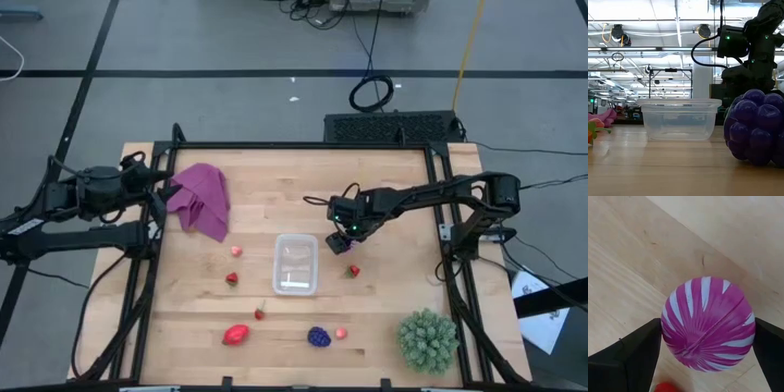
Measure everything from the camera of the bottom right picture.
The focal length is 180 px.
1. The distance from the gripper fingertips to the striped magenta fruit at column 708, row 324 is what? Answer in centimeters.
2.2 centimeters.
